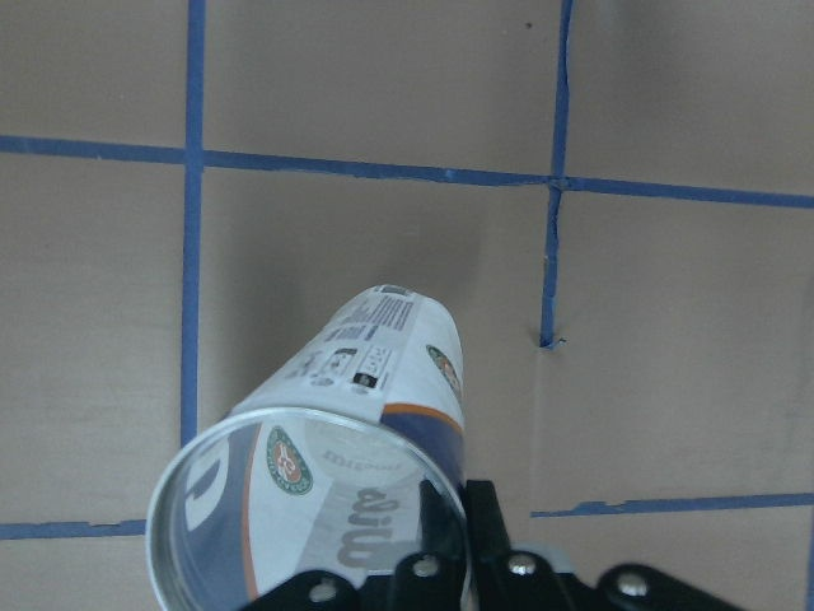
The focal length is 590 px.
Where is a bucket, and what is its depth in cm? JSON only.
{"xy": [332, 471], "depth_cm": 21.0}
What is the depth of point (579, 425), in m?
0.434
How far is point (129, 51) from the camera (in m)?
0.361
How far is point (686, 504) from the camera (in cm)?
45.5
